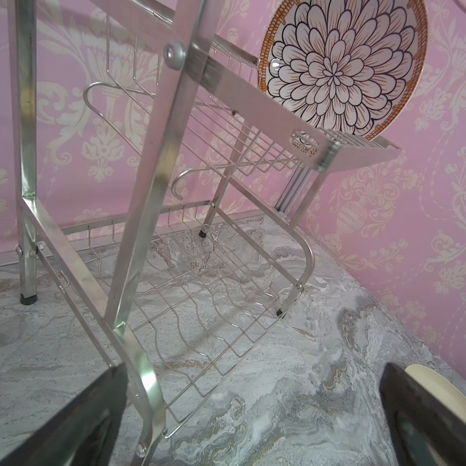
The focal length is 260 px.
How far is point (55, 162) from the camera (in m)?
0.346
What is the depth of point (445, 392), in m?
0.521
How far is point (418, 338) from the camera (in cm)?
66.2
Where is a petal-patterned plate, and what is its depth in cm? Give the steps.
Position in the image: (339, 68)
Endpoints: (258, 69), (422, 69)
Apparent size = 422 − 258 = 164 px
Actual size ≈ 20.1 cm
Depth = focal length × actual size ÷ apparent size = 260 × 20.1 ÷ 164 = 31.9 cm
